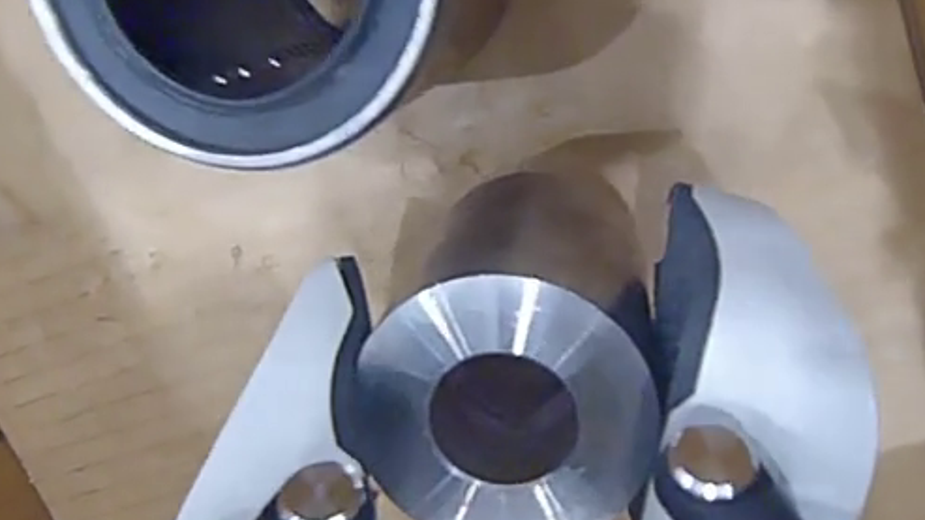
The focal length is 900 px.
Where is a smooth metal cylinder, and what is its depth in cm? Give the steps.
Location: (505, 404)
Opposite edges: (356, 383), (647, 350)
Size in the image = sqrt((647 - 356)^2 + (383 - 350)^2) = 293 px
Real size ≈ 3.3 cm
Distance = focal length * real size / size in the image = 900 * 3.3 / 293 = 10.1 cm
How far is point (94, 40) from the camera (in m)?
0.107
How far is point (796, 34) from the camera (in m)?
0.160
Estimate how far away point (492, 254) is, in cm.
10.6
